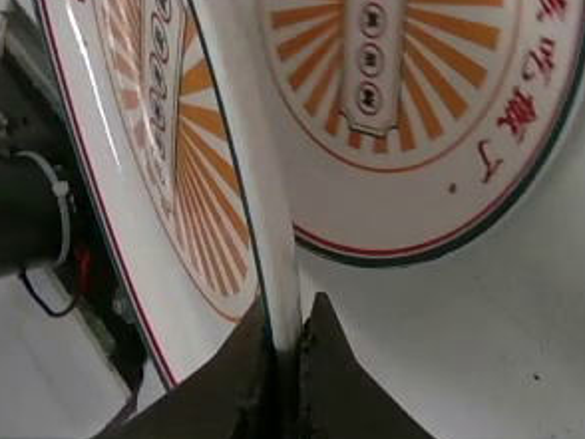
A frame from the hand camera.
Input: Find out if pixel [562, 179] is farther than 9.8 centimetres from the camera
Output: yep
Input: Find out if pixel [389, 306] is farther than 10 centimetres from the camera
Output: yep
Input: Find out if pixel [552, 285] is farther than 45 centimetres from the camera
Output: nope
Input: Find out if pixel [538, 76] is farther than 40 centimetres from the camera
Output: nope
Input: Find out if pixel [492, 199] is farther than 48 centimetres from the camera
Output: nope
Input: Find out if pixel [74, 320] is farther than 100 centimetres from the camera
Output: nope
